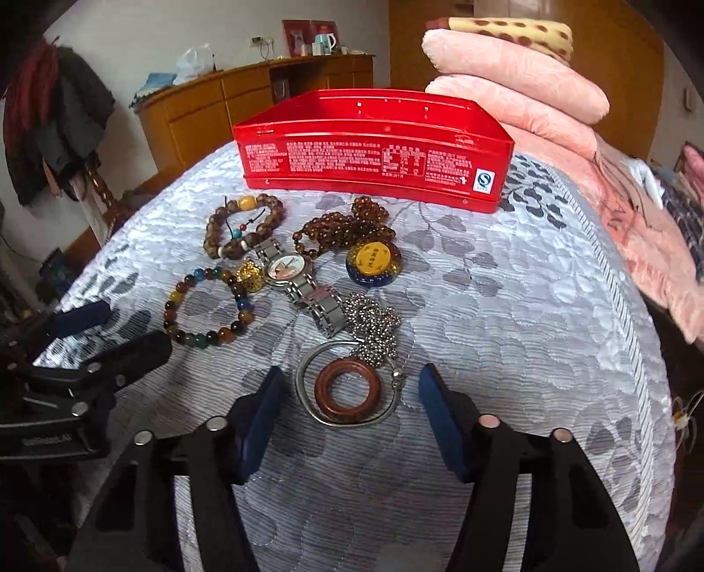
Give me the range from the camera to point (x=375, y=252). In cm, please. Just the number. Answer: 16.5
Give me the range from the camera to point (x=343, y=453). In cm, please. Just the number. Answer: 10.0
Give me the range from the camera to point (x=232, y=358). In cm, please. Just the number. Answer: 12.9
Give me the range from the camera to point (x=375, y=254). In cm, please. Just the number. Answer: 16.4
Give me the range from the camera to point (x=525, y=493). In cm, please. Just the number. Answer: 7.7
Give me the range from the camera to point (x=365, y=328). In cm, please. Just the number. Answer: 13.3
